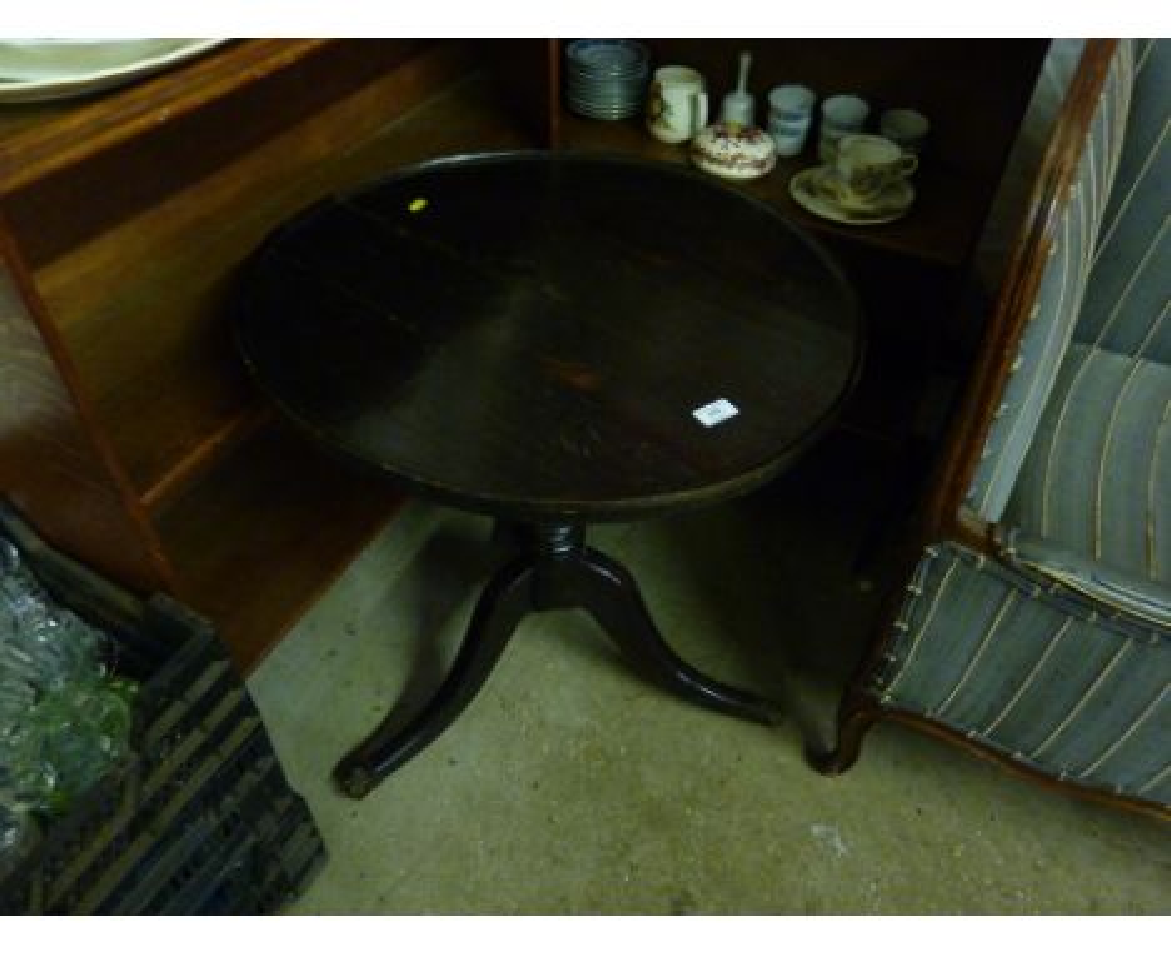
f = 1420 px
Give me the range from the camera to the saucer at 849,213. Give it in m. ~1.673 metres
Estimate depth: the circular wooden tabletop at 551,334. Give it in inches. ~54.3 inches
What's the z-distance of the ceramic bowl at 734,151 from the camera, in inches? ~67.4 inches
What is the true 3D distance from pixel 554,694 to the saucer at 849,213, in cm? ~66.7 centimetres
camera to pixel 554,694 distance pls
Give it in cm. ~170.5 centimetres
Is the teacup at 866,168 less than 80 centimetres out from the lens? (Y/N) N
